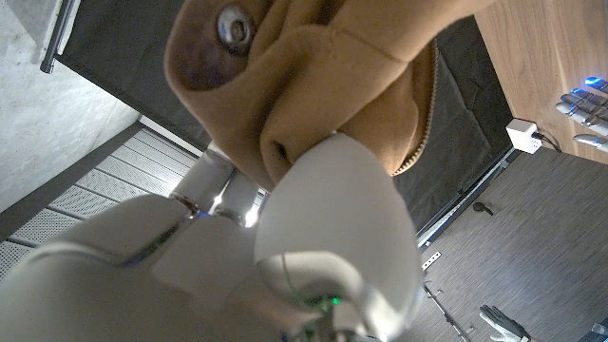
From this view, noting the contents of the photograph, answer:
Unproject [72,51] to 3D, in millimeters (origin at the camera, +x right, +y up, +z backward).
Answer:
(-670, 339, -620)

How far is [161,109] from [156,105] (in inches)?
0.66

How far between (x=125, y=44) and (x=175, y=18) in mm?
169

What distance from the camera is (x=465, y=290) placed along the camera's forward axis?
8.591 feet

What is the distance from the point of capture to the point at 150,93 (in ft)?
2.27

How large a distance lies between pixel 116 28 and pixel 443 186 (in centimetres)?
148.7

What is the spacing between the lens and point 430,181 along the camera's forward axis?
111.4 centimetres

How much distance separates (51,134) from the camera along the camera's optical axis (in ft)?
3.01

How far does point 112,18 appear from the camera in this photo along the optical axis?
1.941ft

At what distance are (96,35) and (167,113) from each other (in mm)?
249

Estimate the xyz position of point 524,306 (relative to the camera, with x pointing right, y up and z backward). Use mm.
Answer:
(2284, -1223, -2137)

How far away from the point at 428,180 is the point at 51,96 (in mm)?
1637

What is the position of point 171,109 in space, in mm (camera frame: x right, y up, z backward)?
(-441, 211, -723)

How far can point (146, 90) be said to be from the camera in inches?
27.07

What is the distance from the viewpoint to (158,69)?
0.66 metres

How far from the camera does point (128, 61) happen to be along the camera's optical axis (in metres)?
0.64

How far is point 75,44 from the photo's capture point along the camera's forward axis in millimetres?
612
